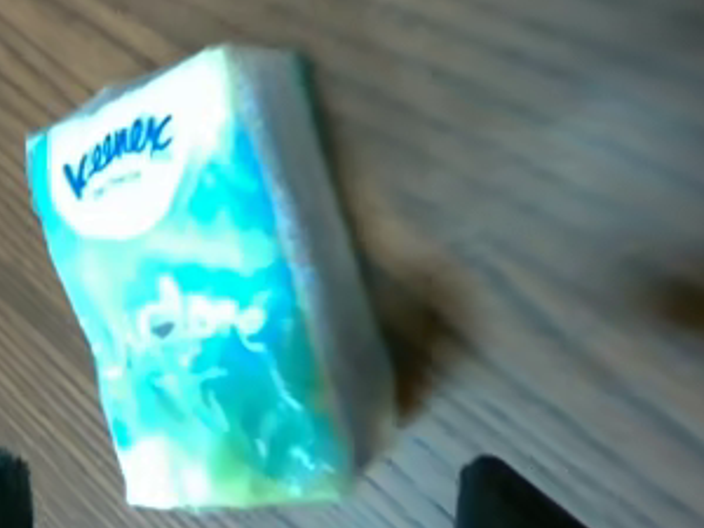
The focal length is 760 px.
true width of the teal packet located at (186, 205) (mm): 52
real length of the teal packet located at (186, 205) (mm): 75
